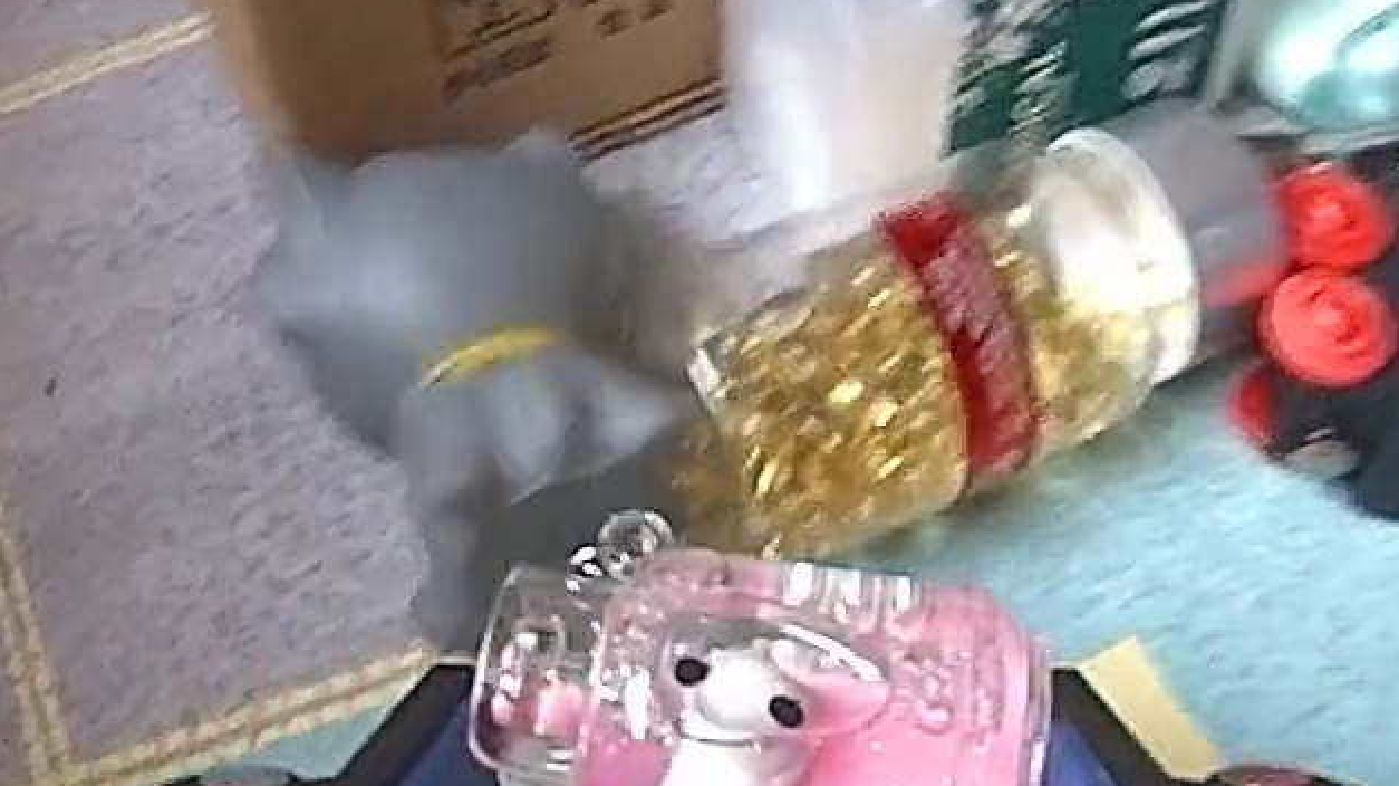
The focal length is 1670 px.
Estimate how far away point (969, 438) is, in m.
0.22
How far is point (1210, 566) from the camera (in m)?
0.24
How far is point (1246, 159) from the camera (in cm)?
24.0
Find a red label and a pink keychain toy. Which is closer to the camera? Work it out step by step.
Red label: pixel (933, 235), depth ≈ 22.7 cm
Pink keychain toy: pixel (784, 740), depth ≈ 13.5 cm
Compare the depths: 13.5 < 22.7
Answer: pink keychain toy
